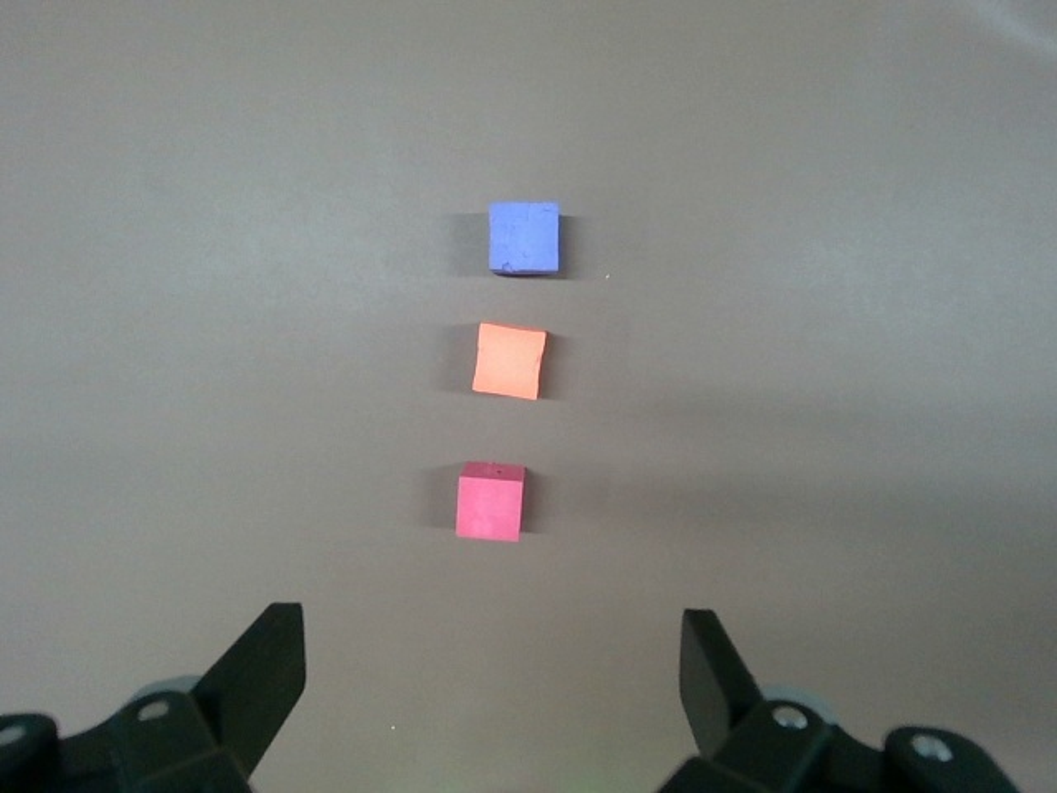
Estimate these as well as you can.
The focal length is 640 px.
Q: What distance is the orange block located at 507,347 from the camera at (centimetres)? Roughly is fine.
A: 59 cm.
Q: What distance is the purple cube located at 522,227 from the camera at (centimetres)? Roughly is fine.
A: 56 cm.
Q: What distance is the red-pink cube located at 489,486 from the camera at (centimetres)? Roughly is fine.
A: 60 cm.
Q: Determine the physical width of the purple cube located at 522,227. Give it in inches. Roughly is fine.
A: Something like 2 in.
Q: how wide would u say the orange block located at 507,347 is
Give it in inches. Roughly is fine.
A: It's about 2 in across.
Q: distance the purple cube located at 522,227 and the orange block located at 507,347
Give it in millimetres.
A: Close to 108 mm.
